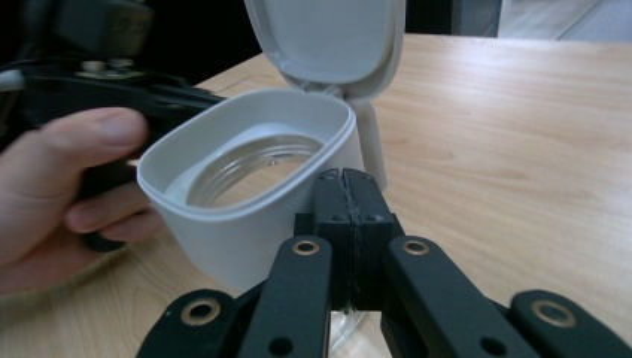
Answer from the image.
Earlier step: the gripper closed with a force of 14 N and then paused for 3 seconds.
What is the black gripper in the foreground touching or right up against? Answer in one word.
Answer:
Container
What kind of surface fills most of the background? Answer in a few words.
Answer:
A light wood-grain tabletop
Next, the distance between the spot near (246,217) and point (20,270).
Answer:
approx. 18 cm
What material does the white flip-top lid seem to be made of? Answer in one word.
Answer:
Plastic
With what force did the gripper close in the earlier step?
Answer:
The gripper closed with a force of 14 N.
